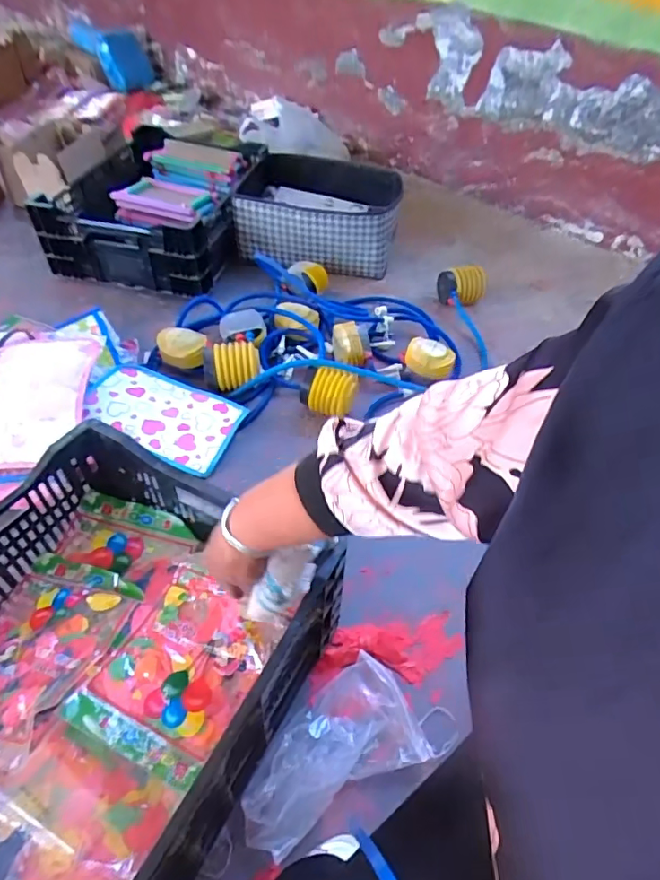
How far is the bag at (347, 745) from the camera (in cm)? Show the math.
Edge pixels: (246, 842), (417, 721)
Actual size ≈ 26.7 cm
Apparent size = sqrt((417 - 246)^2 + (842 - 721)^2) = 209 px
Focal length ≈ 520 px
Depth = focal length * actual size / apparent size = 520 * 26.7 / 209 = 66.4 cm
